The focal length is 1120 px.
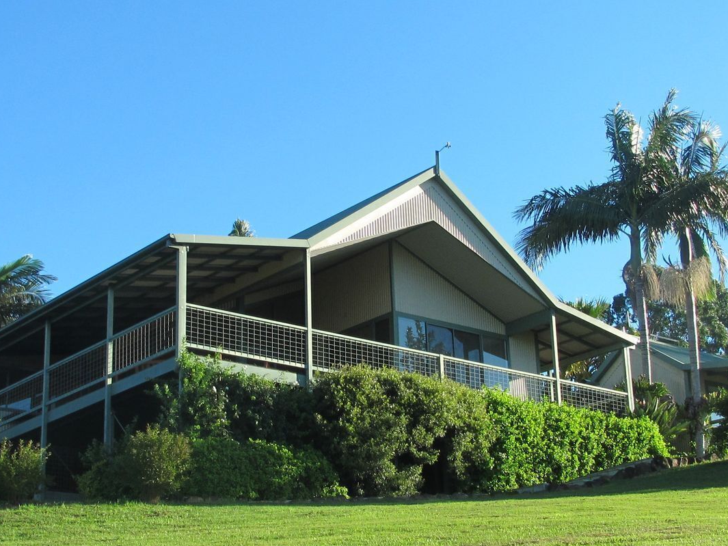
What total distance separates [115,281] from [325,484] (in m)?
5.99

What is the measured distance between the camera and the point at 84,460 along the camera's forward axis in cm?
1837

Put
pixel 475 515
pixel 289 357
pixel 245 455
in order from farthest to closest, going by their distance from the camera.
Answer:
1. pixel 289 357
2. pixel 245 455
3. pixel 475 515

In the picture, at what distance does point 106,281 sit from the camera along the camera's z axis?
2169 cm

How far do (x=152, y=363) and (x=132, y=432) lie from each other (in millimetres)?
1413

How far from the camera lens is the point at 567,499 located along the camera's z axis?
18.4 metres

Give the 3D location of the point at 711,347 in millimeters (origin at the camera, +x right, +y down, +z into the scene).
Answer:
(18171, 3914, 59401)

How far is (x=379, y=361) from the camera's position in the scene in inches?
926

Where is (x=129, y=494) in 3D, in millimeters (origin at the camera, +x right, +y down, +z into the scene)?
(-3718, 3514, 17516)

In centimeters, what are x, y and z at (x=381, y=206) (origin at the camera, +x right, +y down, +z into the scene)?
(37, -143, 2399)

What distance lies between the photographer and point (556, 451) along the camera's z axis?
2363cm

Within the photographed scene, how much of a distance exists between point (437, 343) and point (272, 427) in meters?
7.18

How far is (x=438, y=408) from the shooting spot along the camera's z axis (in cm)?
2103

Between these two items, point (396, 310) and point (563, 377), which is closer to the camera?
point (396, 310)

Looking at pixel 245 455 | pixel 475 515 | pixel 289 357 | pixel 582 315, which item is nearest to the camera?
pixel 475 515

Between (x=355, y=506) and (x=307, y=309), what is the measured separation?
17.3ft

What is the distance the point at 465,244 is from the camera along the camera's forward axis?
25.4 metres

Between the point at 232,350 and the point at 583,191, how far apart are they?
13.5 m

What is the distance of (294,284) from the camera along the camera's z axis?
25846mm

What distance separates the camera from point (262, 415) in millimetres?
19733

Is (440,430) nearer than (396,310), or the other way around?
(440,430)

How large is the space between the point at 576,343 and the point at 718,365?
4.52m

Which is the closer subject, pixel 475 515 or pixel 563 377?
pixel 475 515
